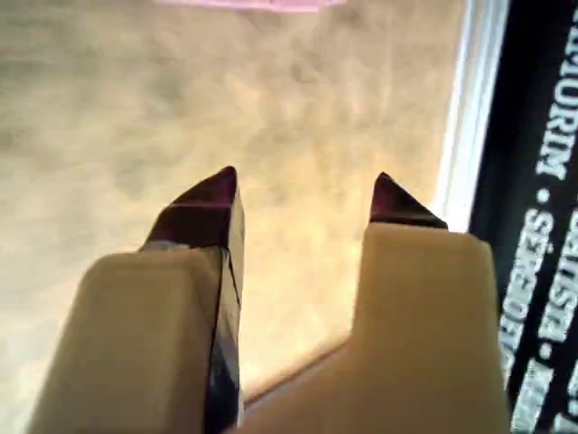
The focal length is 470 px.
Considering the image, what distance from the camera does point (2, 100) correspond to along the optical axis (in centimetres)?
21.6
